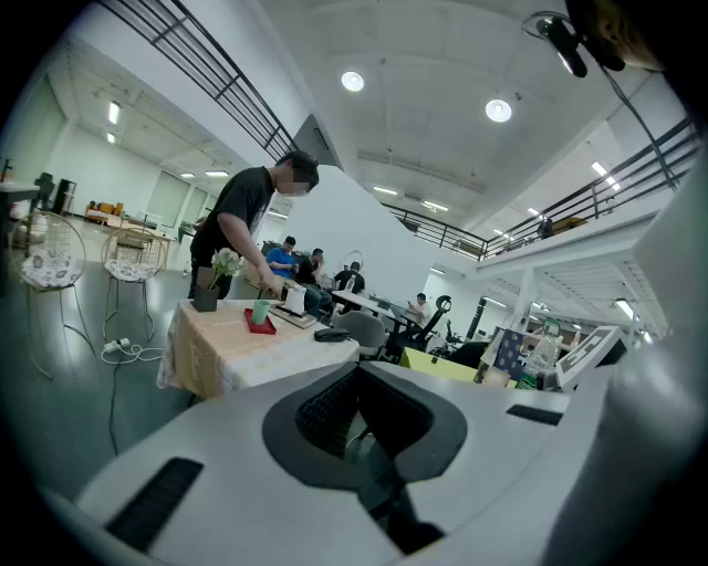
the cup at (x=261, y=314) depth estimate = 2 feet
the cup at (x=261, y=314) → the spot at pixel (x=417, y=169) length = 23 feet
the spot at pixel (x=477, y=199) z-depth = 16 feet
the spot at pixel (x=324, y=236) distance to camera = 13 feet
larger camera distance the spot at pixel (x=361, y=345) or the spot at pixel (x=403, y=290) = the spot at pixel (x=403, y=290)
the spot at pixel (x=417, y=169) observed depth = 17 feet
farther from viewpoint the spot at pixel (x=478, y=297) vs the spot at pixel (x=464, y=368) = the spot at pixel (x=478, y=297)
